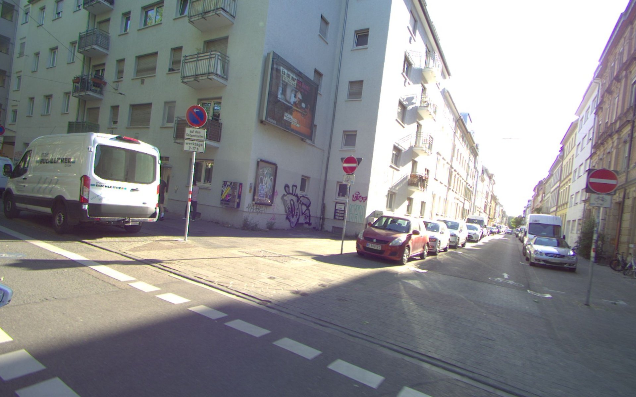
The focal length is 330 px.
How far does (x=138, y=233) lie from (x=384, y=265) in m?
7.48

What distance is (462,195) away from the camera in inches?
1842

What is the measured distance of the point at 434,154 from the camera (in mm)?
29284

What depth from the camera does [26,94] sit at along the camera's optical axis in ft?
85.0

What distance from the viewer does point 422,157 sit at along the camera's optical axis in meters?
25.8

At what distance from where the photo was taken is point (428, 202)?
95.6 feet

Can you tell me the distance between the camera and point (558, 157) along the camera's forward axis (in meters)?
47.6

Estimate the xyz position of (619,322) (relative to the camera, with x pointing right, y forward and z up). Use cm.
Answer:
(599, 653, -221)

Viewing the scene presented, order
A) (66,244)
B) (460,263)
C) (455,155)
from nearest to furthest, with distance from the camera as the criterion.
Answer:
(66,244), (460,263), (455,155)

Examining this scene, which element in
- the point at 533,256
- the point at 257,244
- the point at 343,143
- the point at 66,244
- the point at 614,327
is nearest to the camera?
the point at 614,327

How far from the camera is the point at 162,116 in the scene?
55.3 feet

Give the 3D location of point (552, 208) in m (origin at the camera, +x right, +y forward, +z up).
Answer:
(38.77, 54.50, -0.21)

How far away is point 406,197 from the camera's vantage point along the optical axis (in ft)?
75.9

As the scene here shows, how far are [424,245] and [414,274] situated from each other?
344cm

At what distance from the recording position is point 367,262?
10.0m

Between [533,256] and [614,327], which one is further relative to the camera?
[533,256]

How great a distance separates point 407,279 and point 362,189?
9.43m

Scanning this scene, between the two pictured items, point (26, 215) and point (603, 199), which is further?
point (26, 215)

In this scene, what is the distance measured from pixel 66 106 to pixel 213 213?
54.8 ft

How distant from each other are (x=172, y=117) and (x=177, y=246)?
10.7 meters

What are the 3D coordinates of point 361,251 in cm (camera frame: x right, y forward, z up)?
(135, 1061, -137)

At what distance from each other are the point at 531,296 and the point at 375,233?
4480mm

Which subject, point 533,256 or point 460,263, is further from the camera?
point 533,256
